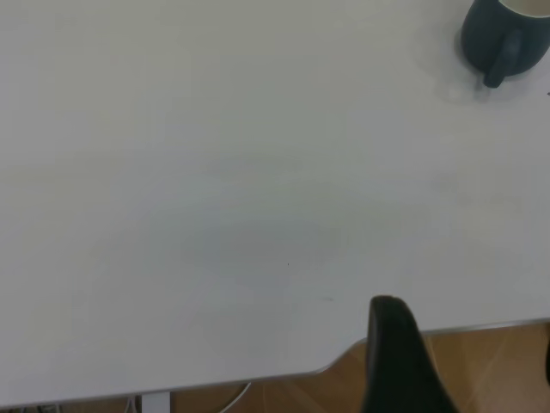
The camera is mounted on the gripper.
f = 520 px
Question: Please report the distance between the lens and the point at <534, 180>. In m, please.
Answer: 0.499

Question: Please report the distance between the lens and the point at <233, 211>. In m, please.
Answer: 0.466

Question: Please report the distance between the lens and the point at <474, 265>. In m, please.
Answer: 0.461

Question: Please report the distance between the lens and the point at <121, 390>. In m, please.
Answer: 0.401

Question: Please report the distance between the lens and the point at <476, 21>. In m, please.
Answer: 0.487

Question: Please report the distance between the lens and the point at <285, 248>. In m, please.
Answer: 0.456

